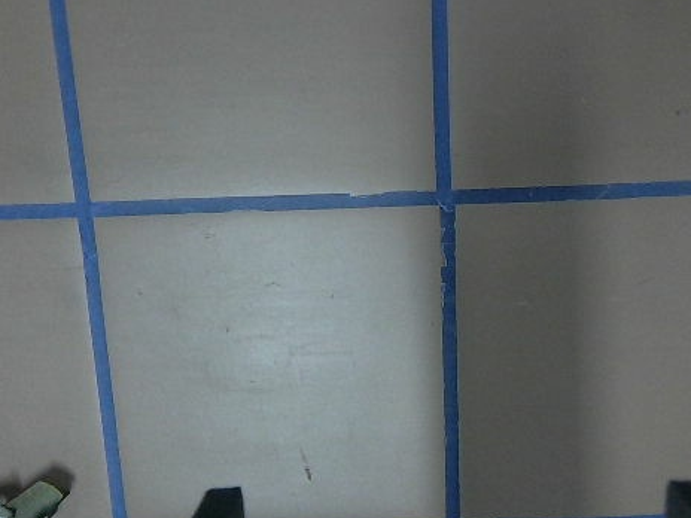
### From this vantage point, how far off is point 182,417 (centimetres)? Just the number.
49.6

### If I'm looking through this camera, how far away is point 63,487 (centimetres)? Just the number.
51.5

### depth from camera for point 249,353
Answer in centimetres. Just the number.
48.2

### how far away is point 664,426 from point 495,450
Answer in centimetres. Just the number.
12.0

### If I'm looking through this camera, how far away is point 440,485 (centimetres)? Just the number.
49.2

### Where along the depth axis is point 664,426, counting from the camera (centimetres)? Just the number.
46.9

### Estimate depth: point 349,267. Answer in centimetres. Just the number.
46.4

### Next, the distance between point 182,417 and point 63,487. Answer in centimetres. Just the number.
10.5

